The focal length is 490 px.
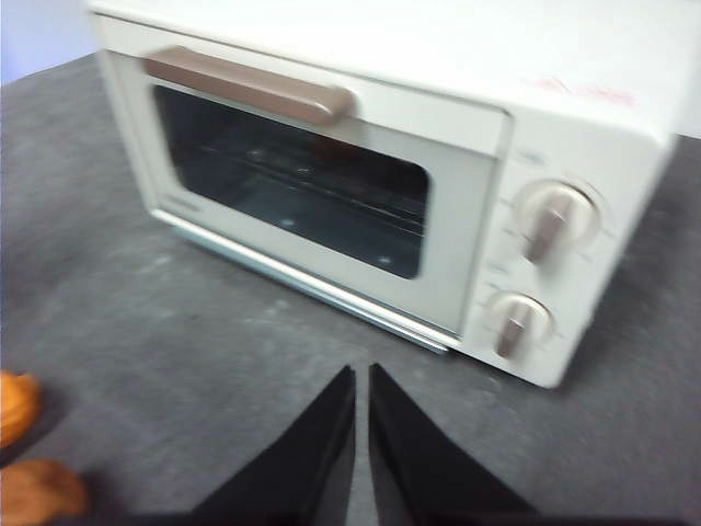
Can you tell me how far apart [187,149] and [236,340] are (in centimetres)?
15.7

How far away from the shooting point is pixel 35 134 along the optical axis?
608 mm

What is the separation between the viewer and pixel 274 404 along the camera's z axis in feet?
1.08

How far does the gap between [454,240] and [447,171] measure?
0.143ft

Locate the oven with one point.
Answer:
(362,176)

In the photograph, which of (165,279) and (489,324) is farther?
(165,279)

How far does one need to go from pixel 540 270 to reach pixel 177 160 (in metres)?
0.29

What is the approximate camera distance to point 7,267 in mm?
431

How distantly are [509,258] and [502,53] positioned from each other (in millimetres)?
104

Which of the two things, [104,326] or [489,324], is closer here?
[489,324]

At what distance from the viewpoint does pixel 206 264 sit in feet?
1.42

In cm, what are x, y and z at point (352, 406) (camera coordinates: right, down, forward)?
(-0.1, 3.0, 10.2)

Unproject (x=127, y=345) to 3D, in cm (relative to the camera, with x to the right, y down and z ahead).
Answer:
(-17.2, 6.3, 36.9)

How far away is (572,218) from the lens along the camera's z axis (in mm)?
229

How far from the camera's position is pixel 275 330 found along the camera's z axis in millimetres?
377

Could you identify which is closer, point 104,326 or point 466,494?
point 466,494

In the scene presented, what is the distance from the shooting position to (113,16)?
314 millimetres

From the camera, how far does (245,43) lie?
0.883 feet
